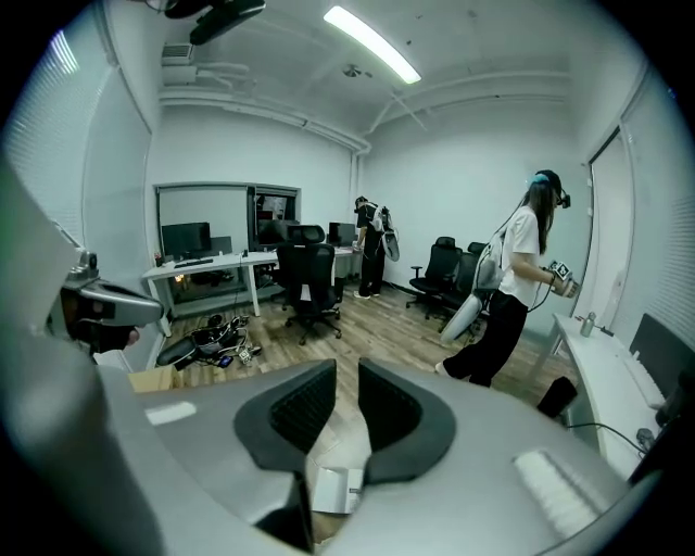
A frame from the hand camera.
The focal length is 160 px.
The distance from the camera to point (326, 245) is 4 ft.
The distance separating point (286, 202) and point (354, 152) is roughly 6 ft.
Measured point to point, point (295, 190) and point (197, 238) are 6 ft apart.
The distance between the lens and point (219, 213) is 6 ft.
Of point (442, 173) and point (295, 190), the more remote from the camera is point (295, 190).
